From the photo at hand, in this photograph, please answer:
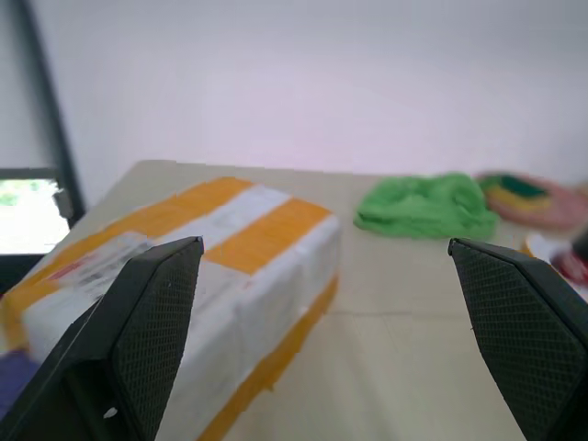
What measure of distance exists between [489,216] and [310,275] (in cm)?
35.0

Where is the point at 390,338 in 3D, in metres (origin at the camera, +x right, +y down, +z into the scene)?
(0.092, 0.110, 0.335)

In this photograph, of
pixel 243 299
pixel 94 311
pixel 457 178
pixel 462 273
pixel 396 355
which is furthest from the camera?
pixel 457 178

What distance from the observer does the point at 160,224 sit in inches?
12.21

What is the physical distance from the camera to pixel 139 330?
0.064 meters

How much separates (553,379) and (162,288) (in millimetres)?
75

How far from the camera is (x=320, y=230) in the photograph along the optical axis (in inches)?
12.17

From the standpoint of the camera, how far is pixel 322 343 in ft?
1.081

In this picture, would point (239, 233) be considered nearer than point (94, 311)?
No

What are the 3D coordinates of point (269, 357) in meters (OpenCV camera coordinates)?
(-0.017, 0.103, 0.272)

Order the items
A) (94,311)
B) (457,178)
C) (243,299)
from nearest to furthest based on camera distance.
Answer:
(94,311) → (243,299) → (457,178)

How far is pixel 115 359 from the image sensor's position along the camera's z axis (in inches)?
2.26

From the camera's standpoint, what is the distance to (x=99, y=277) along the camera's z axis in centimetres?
25.0

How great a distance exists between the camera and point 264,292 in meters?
0.242

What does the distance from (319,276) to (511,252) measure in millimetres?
232

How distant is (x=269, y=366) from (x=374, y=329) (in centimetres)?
11.8

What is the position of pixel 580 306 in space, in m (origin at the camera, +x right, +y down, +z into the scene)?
(0.052, 0.016, 0.064)

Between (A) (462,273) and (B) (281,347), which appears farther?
(B) (281,347)

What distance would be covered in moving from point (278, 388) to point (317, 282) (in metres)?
0.090

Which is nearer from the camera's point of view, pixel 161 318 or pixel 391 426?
pixel 161 318

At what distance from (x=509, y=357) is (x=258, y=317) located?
18.4cm

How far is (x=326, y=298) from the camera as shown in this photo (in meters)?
0.354

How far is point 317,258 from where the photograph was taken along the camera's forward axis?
0.296 metres
